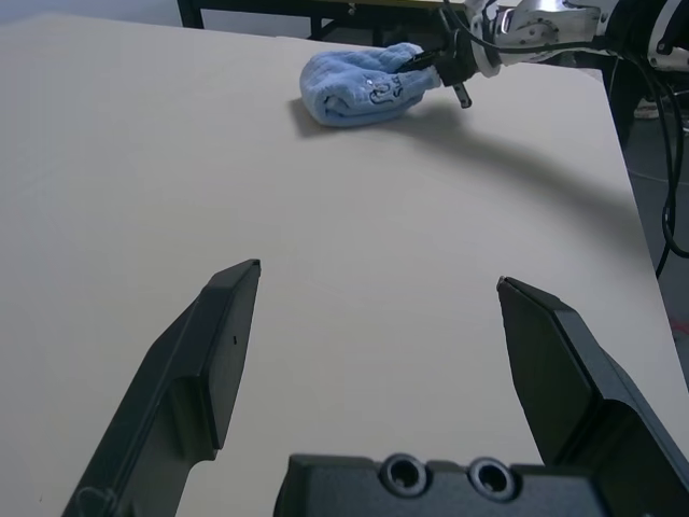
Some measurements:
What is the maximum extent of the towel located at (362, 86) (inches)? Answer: 6.5
